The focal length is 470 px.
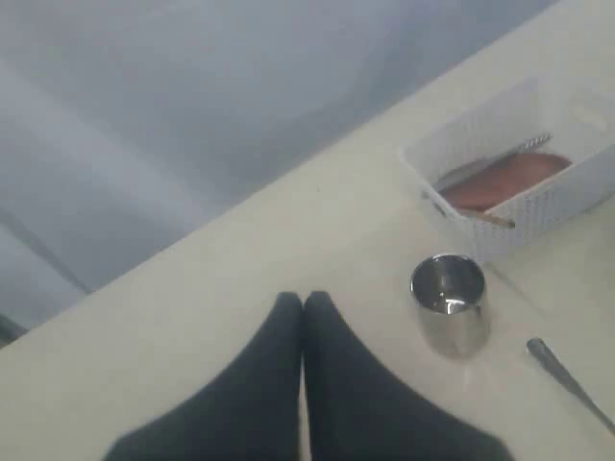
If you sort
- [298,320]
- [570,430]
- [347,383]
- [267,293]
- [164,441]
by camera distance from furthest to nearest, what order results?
[267,293] → [570,430] → [298,320] → [347,383] → [164,441]

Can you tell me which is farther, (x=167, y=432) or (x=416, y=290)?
(x=416, y=290)

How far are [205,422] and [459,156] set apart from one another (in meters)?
0.453

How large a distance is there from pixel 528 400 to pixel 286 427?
35.0 centimetres

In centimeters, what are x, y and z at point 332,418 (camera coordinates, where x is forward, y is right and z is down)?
(6.3, 0.3, 2.8)

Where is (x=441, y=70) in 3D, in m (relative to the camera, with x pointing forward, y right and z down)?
(0.823, 0.235, -0.240)

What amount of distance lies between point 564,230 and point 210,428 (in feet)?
1.458

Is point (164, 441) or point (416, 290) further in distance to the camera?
point (416, 290)

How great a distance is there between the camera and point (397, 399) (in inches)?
2.76

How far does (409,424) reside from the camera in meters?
0.061

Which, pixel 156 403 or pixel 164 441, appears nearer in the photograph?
pixel 164 441

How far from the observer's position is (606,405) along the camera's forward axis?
0.333m

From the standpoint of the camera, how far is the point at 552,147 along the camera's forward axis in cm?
48.4

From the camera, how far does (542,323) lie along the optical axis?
382mm

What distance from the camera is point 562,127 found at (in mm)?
478

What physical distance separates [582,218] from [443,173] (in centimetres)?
12.8

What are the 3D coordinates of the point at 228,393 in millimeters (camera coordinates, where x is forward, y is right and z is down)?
(70, -11, 27)

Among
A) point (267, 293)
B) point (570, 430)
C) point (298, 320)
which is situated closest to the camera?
point (298, 320)

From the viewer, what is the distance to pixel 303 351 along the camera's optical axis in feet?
0.316

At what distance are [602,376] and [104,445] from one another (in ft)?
1.272

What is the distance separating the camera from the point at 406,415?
0.211 feet

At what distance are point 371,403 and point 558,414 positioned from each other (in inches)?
13.34

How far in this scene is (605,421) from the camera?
32.7cm
